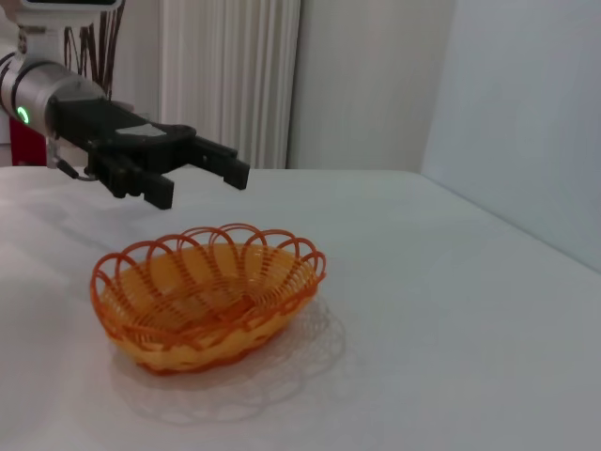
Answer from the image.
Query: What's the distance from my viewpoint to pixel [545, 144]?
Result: 0.656 m
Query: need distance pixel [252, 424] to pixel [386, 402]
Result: 0.083 m
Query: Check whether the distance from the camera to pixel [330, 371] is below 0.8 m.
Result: yes
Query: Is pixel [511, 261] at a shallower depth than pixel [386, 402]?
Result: no
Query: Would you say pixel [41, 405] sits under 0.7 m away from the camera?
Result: yes
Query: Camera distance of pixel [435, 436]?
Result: 0.319 m
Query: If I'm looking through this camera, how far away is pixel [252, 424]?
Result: 0.306 m
